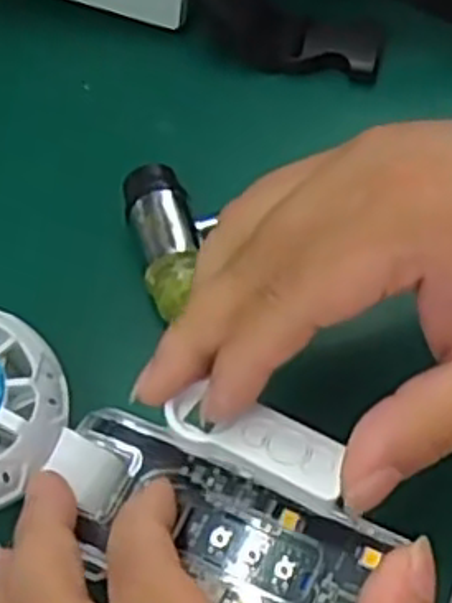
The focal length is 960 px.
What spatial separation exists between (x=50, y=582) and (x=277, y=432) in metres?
0.073

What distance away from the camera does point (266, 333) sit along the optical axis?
24.7cm

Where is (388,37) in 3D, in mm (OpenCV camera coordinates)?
(68, -111, 405)

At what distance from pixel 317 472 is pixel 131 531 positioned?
2.04 inches

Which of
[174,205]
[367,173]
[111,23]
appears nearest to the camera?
[367,173]

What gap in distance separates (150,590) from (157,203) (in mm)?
155

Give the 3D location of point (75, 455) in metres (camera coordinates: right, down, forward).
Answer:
(-0.046, 0.047, 0.291)

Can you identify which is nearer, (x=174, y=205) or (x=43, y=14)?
(x=174, y=205)

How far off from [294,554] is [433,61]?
231 millimetres

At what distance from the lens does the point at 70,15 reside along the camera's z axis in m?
0.426

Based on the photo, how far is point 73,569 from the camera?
0.246 metres

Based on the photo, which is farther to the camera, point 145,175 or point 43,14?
point 43,14

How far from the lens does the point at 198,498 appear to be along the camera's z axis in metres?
0.283

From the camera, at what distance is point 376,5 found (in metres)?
0.407

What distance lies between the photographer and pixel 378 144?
0.835 feet

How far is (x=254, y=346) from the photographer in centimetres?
24.9

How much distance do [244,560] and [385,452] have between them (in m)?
0.056

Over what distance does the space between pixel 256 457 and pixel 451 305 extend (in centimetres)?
6.7

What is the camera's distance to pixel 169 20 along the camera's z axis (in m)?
0.415

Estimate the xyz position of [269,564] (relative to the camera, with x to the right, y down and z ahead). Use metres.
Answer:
(0.013, 0.075, 0.270)

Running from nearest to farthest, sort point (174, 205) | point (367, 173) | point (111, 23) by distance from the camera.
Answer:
point (367, 173) < point (174, 205) < point (111, 23)

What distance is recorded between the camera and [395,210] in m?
0.234

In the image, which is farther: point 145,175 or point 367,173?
point 145,175
